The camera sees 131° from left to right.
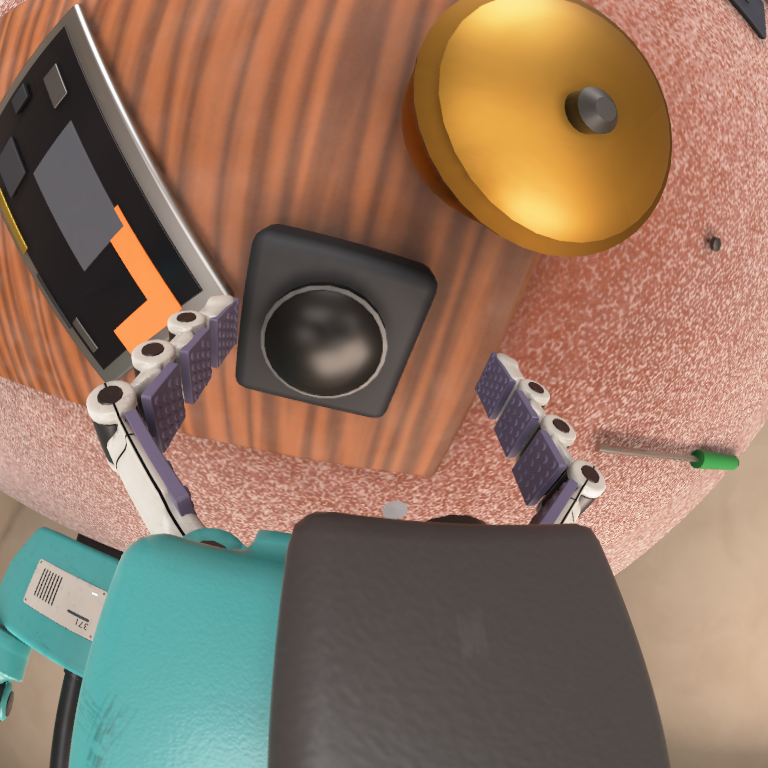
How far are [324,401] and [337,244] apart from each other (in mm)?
83

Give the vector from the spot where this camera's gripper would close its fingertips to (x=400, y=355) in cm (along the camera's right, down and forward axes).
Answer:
(1.6, 0.3, 1.8)

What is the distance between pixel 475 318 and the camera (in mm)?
189

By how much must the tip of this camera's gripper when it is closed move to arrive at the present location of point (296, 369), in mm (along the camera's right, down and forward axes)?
(-32, 11, 4)

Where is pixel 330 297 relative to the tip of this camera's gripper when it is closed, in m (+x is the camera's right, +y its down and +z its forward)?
(-0.014, -0.019, -0.011)

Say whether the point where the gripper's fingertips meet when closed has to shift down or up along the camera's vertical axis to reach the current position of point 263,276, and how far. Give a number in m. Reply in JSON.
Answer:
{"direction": "up", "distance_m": 0.031}

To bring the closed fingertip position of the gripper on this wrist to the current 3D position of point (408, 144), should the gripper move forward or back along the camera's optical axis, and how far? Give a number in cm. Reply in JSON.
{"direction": "back", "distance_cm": 2.8}

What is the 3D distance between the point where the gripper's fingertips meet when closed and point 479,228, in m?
0.09

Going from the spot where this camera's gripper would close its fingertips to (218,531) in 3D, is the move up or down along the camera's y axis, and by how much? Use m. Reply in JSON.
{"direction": "down", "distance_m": 0.044}

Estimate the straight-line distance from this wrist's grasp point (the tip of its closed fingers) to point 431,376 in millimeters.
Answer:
74

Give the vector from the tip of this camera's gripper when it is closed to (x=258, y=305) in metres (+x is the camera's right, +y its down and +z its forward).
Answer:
(-0.050, -0.019, -0.001)

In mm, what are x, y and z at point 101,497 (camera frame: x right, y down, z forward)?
(-372, 149, 316)

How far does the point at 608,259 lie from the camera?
0.18 meters

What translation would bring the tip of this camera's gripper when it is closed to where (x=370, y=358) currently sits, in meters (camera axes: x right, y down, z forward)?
(0.002, 0.006, 0.005)

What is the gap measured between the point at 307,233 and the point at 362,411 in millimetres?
98

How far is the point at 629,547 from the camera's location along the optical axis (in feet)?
1.55

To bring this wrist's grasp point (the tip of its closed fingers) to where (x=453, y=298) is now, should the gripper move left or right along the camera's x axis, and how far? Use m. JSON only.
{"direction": "right", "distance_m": 0.047}

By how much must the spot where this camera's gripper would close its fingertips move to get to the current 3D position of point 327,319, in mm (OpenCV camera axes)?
(-16, -10, -10)

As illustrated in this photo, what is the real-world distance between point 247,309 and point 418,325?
8.2 cm

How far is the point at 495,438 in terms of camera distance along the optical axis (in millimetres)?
266
